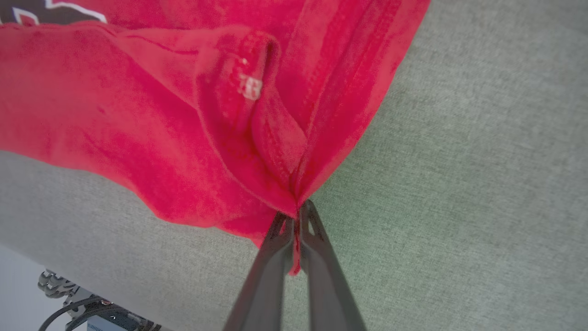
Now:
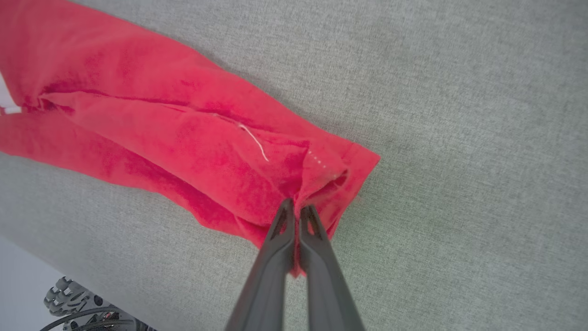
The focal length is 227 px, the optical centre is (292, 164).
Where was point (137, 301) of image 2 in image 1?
[114, 293]
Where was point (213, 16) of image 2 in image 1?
out of view
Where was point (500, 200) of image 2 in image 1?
[541, 167]
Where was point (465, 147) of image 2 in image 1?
[502, 98]
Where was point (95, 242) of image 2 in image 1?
[57, 232]
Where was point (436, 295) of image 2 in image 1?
[452, 281]
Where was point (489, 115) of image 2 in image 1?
[537, 52]
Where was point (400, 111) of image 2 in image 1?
[416, 49]
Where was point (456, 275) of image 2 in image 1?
[478, 259]
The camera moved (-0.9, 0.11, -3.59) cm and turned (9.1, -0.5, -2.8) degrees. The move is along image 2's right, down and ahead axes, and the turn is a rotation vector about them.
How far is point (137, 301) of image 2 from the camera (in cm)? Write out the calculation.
In image 1: (114, 293)
Lens distortion: too large to triangulate
Depth: about 19.3 cm
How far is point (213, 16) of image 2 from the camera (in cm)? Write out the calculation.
In image 1: out of view, so can't triangulate
Depth: about 16.1 cm
